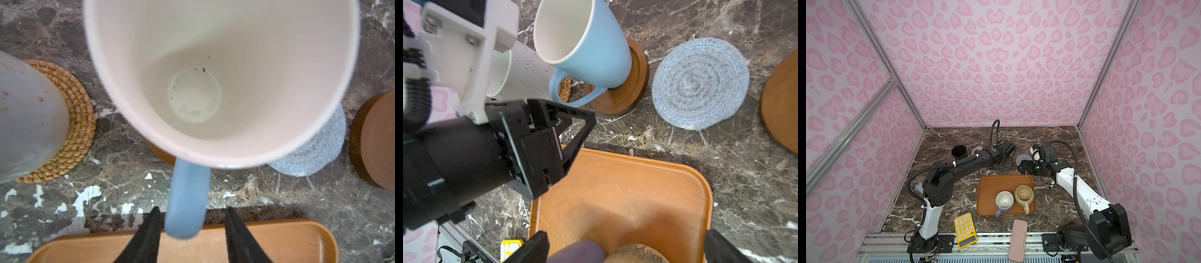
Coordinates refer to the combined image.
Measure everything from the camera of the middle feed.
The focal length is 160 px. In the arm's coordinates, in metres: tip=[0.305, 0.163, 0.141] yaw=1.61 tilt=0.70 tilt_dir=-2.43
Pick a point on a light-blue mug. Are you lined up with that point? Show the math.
Light-blue mug: pixel (587, 42)
Going straight down, the gripper lands at: (672, 195)
Error right in the picture ≈ -0.051 m
Error up in the picture ≈ 0.142 m
Picture right, in the arm's axes = (cos(yaw), sin(yaw)) = (cos(1.61), sin(1.61)) = (-0.039, 0.999)
Picture up, in the arm's axes = (-sin(yaw), cos(yaw)) = (-0.999, -0.039)
Move = error right · picture right + error up · picture up = -0.051 · (-0.039, 0.999) + 0.142 · (-0.999, -0.039) = (-0.140, -0.056) m
New position = tip + move = (0.305, 0.163) + (-0.140, -0.056) = (0.165, 0.107) m
Length of the move = √((-0.140)² + (-0.056)²) = 0.151 m
Lined up (within 0.02 m)? 0.151 ≥ 0.02, so no
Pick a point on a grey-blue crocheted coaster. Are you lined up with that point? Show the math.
Grey-blue crocheted coaster: pixel (699, 83)
Going straight down, the gripper lands at: (672, 195)
Error right in the picture ≈ 0.036 m
Error up in the picture ≈ 0.129 m
Picture right, in the arm's axes = (cos(yaw), sin(yaw)) = (cos(1.61), sin(1.61)) = (-0.039, 0.999)
Picture up, in the arm's axes = (-sin(yaw), cos(yaw)) = (-0.999, -0.039)
Move = error right · picture right + error up · picture up = 0.036 · (-0.039, 0.999) + 0.129 · (-0.999, -0.039) = (-0.130, 0.031) m
New position = tip + move = (0.305, 0.163) + (-0.130, 0.031) = (0.175, 0.194) m
Length of the move = √((-0.130)² + 0.031²) = 0.134 m
Lined up (within 0.02 m)? 0.134 ≥ 0.02, so no
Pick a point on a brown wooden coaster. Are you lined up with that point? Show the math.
Brown wooden coaster: pixel (633, 86)
Going straight down, the gripper lands at: (672, 195)
Error right in the picture ≈ -0.052 m
Error up in the picture ≈ 0.141 m
Picture right, in the arm's axes = (cos(yaw), sin(yaw)) = (cos(1.61), sin(1.61)) = (-0.039, 0.999)
Picture up, in the arm's axes = (-sin(yaw), cos(yaw)) = (-0.999, -0.039)
Move = error right · picture right + error up · picture up = -0.052 · (-0.039, 0.999) + 0.141 · (-0.999, -0.039) = (-0.139, -0.057) m
New position = tip + move = (0.305, 0.163) + (-0.139, -0.057) = (0.166, 0.106) m
Length of the move = √((-0.139)² + (-0.057)²) = 0.150 m
Lined up (within 0.02 m)? 0.150 ≥ 0.02, so no
